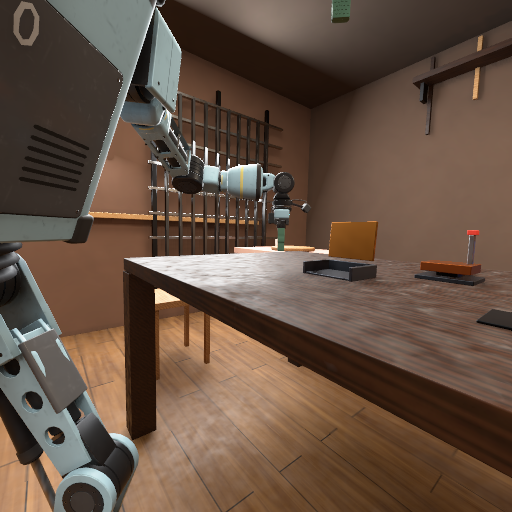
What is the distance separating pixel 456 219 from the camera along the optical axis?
7.938ft

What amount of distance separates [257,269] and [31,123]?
66.7 centimetres

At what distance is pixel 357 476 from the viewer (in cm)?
96.1

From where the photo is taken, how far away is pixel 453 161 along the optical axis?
2420 millimetres

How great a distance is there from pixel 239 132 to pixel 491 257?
2600 mm

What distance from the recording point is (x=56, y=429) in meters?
0.434

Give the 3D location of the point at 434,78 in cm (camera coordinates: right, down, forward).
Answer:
(162.3, -161.4, 240.7)

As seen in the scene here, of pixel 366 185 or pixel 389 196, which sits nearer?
pixel 389 196

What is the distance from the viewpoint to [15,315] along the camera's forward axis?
0.473m

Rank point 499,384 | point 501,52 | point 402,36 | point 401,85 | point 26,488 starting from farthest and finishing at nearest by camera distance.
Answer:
point 401,85 > point 402,36 > point 501,52 > point 26,488 > point 499,384

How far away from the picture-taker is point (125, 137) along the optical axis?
7.458 feet

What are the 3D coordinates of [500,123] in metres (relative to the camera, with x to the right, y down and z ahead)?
(1.998, -1.083, 2.164)

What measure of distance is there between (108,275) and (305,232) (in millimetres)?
2557

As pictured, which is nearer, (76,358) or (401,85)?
(76,358)

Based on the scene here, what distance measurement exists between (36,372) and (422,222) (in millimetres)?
3037

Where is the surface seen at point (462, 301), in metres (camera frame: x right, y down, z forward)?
(0.402, 0.089, 0.516)

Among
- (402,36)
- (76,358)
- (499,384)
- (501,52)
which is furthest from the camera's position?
(402,36)

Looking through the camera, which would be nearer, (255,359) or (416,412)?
(416,412)

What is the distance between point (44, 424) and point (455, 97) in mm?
3367

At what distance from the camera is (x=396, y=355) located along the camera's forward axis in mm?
278

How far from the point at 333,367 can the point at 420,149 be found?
9.920 ft

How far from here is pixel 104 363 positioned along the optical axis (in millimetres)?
1722

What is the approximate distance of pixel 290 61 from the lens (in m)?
2.650
